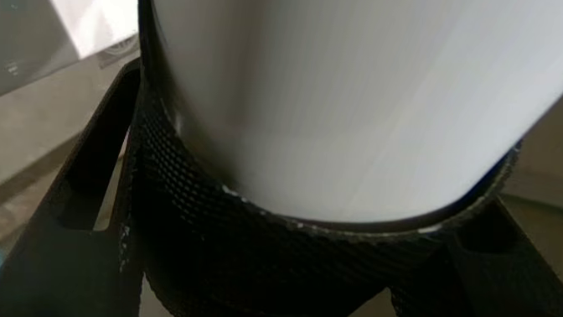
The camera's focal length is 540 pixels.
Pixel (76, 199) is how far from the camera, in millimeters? About 84 millimeters.
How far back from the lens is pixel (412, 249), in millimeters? Close to 80 millimeters.
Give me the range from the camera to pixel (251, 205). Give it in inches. Approximately 2.8 inches.
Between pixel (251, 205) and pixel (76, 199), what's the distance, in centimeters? Just about 3.1 centimeters.
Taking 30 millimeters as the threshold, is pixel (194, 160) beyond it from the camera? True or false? true
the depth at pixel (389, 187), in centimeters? 6.8 centimeters, roughly.
